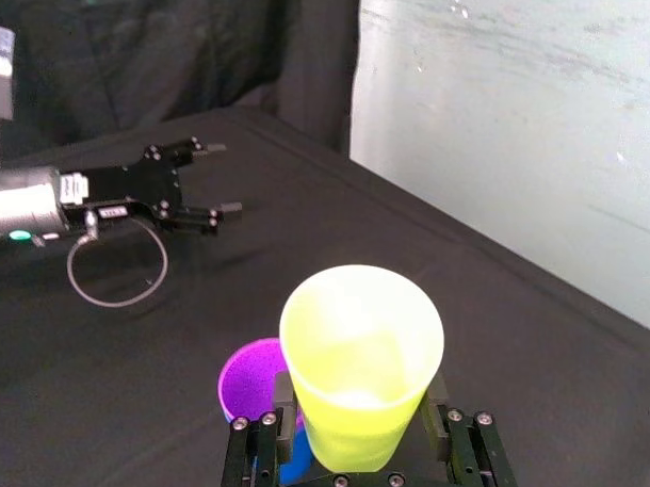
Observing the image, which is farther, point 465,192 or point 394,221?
point 465,192

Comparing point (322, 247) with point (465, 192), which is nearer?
point (322, 247)

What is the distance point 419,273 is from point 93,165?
1.759 ft

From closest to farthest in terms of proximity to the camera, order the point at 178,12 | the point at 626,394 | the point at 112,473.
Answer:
the point at 112,473, the point at 626,394, the point at 178,12

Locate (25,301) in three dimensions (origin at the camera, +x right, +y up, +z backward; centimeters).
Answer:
(-31.1, -6.0, -43.5)

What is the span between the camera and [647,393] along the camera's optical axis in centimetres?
34.9

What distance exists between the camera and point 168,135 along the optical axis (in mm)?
751

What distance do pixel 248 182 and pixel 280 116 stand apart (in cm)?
36.9

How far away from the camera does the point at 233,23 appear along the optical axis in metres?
0.776

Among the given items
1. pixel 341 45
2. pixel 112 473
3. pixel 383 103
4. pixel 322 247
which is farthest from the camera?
pixel 383 103

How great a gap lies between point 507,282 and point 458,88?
0.470 m

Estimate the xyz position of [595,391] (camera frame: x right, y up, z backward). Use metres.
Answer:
(0.232, -0.128, -0.352)

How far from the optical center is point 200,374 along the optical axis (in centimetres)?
36.7

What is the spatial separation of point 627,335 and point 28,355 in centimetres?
56.6

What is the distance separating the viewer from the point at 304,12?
820mm

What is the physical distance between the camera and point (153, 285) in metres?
0.455

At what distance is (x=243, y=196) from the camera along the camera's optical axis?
1.952ft

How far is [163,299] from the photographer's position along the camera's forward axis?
438 millimetres

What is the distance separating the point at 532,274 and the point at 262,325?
0.992ft

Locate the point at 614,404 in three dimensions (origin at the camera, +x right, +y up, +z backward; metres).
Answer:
(0.242, -0.135, -0.342)

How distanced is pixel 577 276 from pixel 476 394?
0.498m

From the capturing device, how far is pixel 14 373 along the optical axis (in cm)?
36.8

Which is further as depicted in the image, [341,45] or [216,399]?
[341,45]
